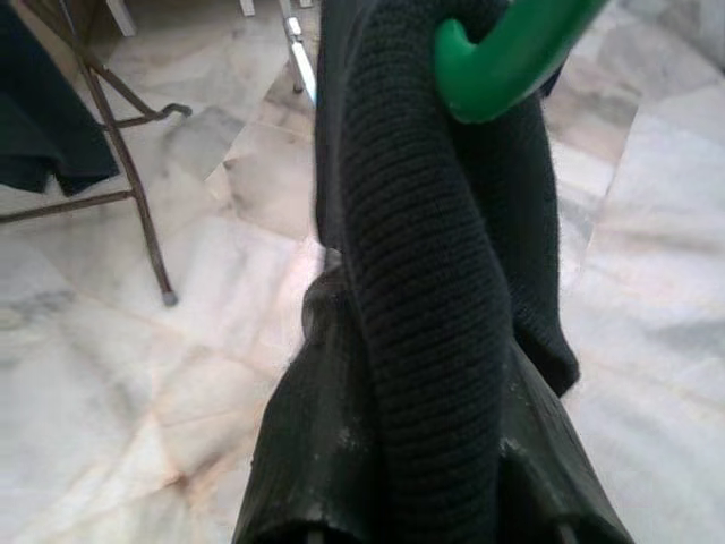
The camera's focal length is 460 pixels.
Please report the distance between the lens and the spot at pixel (159, 401).
A. 0.375 m B. 1.766 m C. 0.814 m D. 3.832 m
C
What's the range from the camera to the spot at pixel (52, 447)?
A. 0.796 m B. 1.428 m
A
Which one is farther, camera-wise: the spot at pixel (466, 186) or the spot at pixel (627, 373)?
A. the spot at pixel (627, 373) B. the spot at pixel (466, 186)
A
Estimate the real-world distance between the spot at pixel (52, 447) and the spot at pixel (466, 186).
A. 0.975 m B. 0.481 m C. 0.685 m
A
how far away is the spot at pixel (627, 373) from the spot at pixel (218, 176)
A. 0.512 m B. 0.950 m
B
How far is the spot at pixel (665, 87) from the spot at pixel (159, 401)?
A. 1.400 m B. 5.313 m C. 3.406 m D. 2.184 m
A
